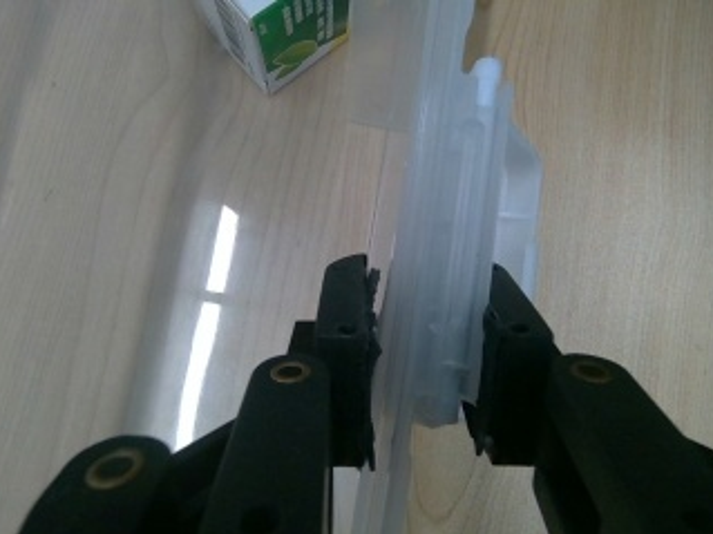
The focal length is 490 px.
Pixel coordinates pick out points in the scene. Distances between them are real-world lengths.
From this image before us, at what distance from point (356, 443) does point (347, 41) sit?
161mm

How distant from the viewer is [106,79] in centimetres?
18.2

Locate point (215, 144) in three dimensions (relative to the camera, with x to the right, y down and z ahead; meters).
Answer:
(-0.052, -0.046, 0.181)

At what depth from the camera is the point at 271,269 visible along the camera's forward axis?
17.7 centimetres

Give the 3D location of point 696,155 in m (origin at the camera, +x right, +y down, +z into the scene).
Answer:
(0.137, -0.045, 0.193)

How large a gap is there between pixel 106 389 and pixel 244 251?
0.221 feet

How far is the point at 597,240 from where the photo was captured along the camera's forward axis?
186 mm

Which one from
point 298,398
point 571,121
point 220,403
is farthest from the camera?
point 571,121

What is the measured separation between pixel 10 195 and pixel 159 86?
0.067 meters

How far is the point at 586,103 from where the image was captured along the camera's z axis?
0.636ft

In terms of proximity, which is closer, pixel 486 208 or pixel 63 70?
pixel 486 208

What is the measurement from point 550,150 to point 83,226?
0.584 ft

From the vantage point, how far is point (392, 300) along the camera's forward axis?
8.2 centimetres

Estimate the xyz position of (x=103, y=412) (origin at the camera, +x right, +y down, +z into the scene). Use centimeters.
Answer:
(-8.7, 5.0, 16.6)

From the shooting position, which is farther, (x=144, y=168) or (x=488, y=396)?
(x=144, y=168)

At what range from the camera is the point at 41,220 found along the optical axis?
174 mm

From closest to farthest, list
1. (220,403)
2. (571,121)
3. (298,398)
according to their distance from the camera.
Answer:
(298,398) < (220,403) < (571,121)

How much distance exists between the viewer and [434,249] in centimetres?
7.9

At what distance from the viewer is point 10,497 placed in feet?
0.528

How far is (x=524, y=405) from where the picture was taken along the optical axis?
0.250 ft

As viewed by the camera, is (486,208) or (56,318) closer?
(486,208)

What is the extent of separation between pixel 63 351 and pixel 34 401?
0.061ft

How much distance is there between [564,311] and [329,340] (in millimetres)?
135
